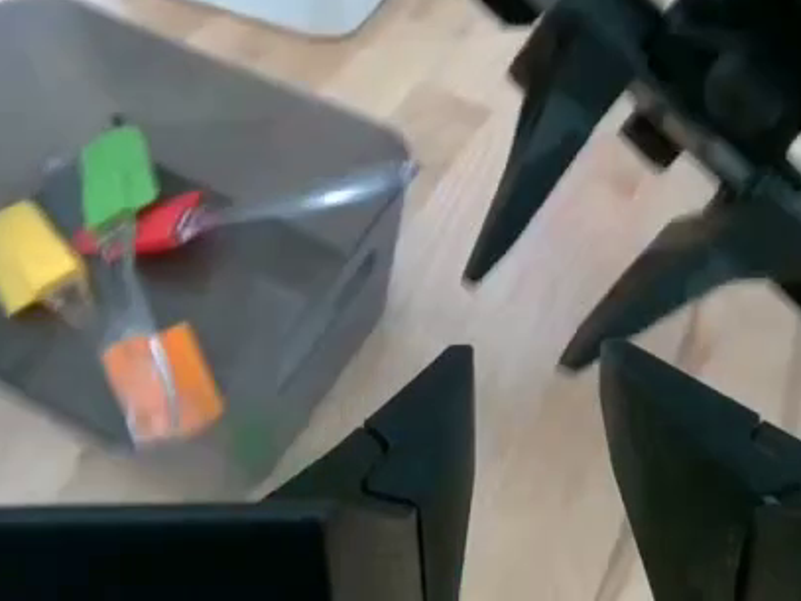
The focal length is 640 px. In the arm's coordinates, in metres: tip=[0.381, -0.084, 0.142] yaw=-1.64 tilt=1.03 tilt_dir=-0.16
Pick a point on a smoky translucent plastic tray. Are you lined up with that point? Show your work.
Smoky translucent plastic tray: at (262, 188)
Where the gripper would land if lowered vertically: (437, 562)
Error right in the picture ≈ -0.091 m
Error up in the picture ≈ 0.163 m
Picture right, in the arm's axes = (cos(yaw), sin(yaw)) = (cos(-1.64), sin(-1.64)) = (-0.069, -0.998)
Picture up, in the arm's axes = (-sin(yaw), cos(yaw)) = (0.998, -0.069)
Move = error right × picture right + error up × picture up = -0.091 × (-0.069, -0.998) + 0.163 × (0.998, -0.069) = (0.169, 0.080) m
Target = tip + move = (0.381, -0.084) + (0.169, 0.080) = (0.550, -0.004) m
Distance to move = √(0.169² + 0.080²) = 0.187 m
Lined up (within 0.02 m)? 0.187 ≥ 0.02, so no
